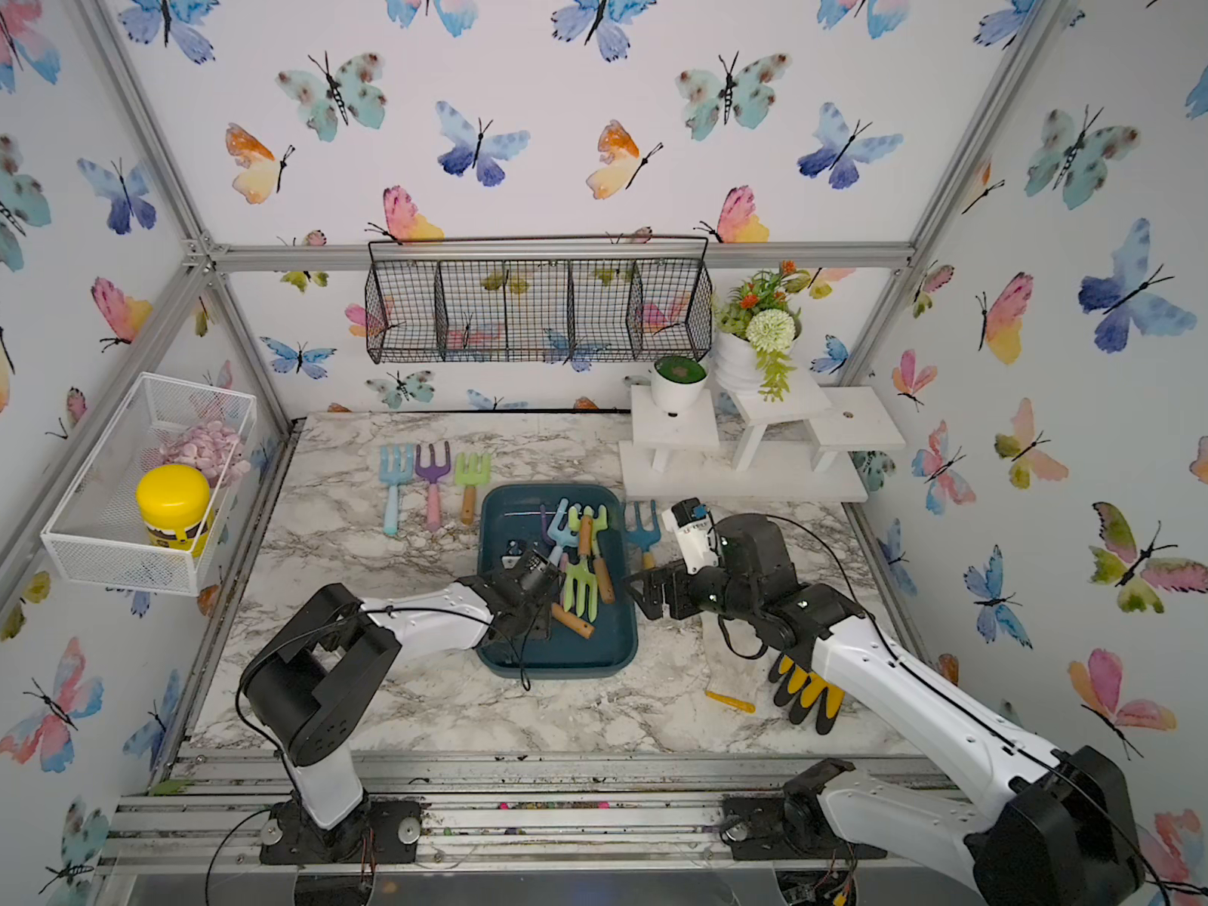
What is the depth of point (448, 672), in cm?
89.6
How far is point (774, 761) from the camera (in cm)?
83.0
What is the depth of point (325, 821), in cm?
61.4
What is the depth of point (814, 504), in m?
1.104
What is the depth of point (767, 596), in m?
0.618
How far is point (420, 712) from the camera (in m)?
0.856
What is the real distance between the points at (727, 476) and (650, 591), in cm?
50.7
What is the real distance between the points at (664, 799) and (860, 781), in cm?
26.0
